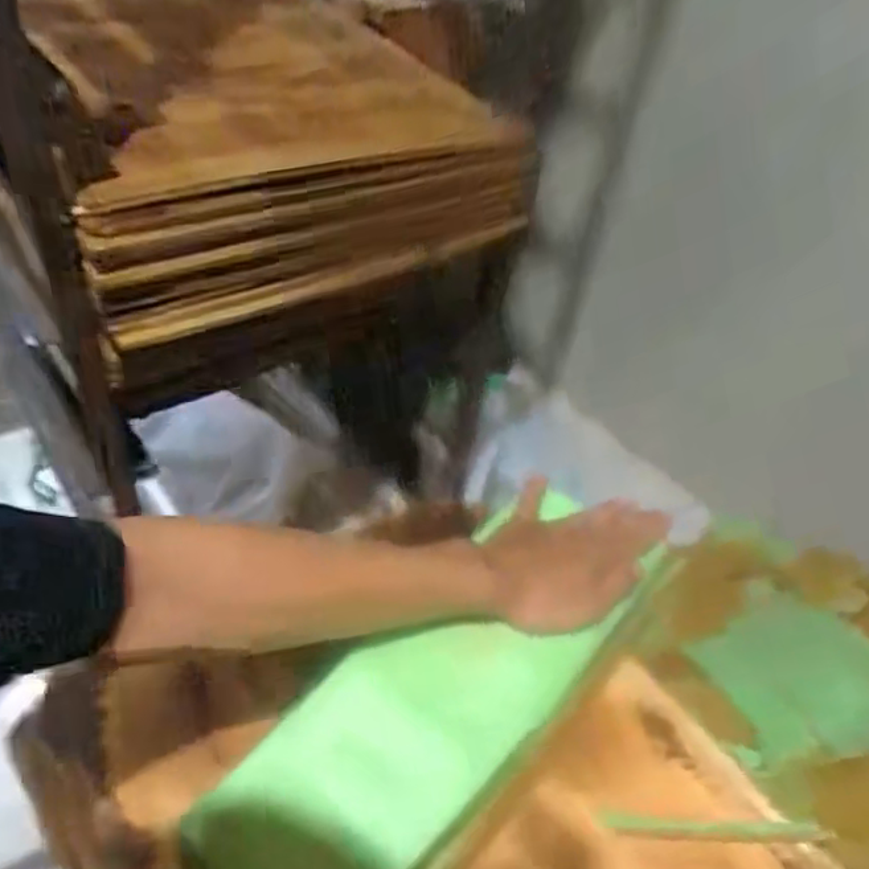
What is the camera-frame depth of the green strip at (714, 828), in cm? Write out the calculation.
Edges: (604, 825), (825, 834)
Actual size across the line of sight ≈ 15.4 cm
Size in the image = √((825 - 604)² + (834 - 825)²) = 221 px
Focal length ≈ 750 px
Depth = focal length · actual size / size in the image = 750 · 15.4 / 221 = 52.3 cm
